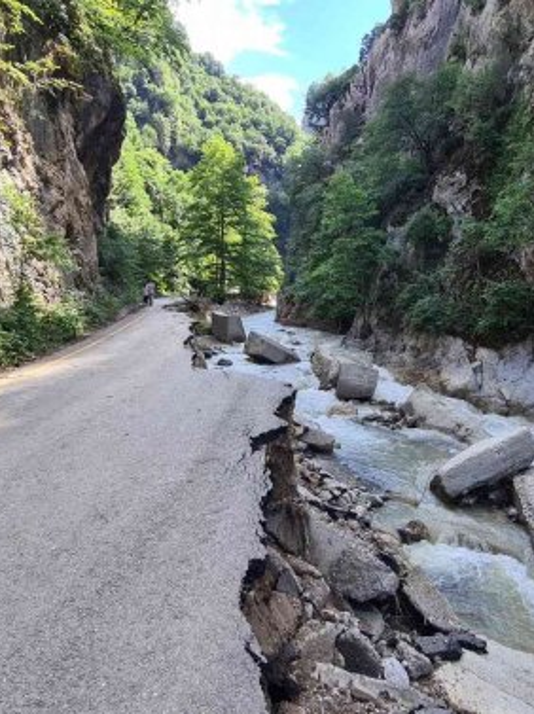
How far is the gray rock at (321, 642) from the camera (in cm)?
369.3
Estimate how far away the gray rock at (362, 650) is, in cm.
383.0
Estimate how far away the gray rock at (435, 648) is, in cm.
469.1
